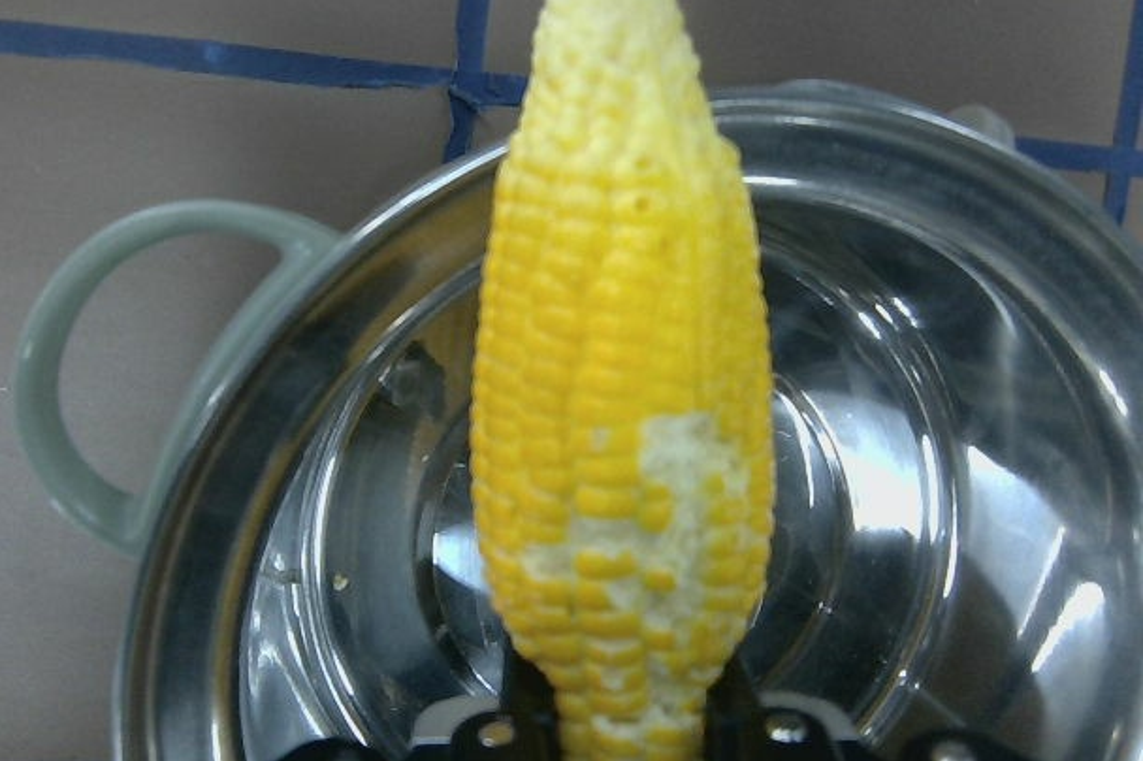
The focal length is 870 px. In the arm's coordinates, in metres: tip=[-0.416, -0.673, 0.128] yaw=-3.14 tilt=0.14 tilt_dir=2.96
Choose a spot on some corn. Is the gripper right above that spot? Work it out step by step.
Corn: pixel (622, 436)
Spot straight below the gripper: (612, 658)
Error right in the image ≈ -0.005 m
Error up in the image ≈ 0.049 m
Image right, in the arm's axes = (cos(yaw), sin(yaw)) = (cos(-3.14), sin(-3.14)) = (-1.000, -0.002)
Image up, in the arm's axes = (-sin(yaw), cos(yaw)) = (0.002, -1.000)
Move = error right · image right + error up · image up = -0.005 · (-1.000, -0.002) + 0.049 · (0.002, -1.000) = (0.005, -0.049) m
New position = tip + move = (-0.416, -0.673) + (0.005, -0.049) = (-0.411, -0.722) m
Length of the move = √(0.005² + (-0.049)²) = 0.049 m
Lined up (within 0.02 m)? 0.049 ≥ 0.02, so no
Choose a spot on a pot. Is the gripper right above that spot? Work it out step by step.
Pot: pixel (957, 300)
Spot straight below the gripper: (612, 658)
Error right in the image ≈ 0.086 m
Error up in the image ≈ 0.062 m
Image right, in the arm's axes = (cos(yaw), sin(yaw)) = (cos(-3.14), sin(-3.14)) = (-1.000, -0.002)
Image up, in the arm's axes = (-sin(yaw), cos(yaw)) = (0.002, -1.000)
Move = error right · image right + error up · image up = 0.086 · (-1.000, -0.002) + 0.062 · (0.002, -1.000) = (-0.086, -0.062) m
New position = tip + move = (-0.416, -0.673) + (-0.086, -0.062) = (-0.502, -0.735) m
Length of the move = √((-0.086)² + (-0.062)²) = 0.106 m
Lined up (within 0.02 m)? 0.106 ≥ 0.02, so no
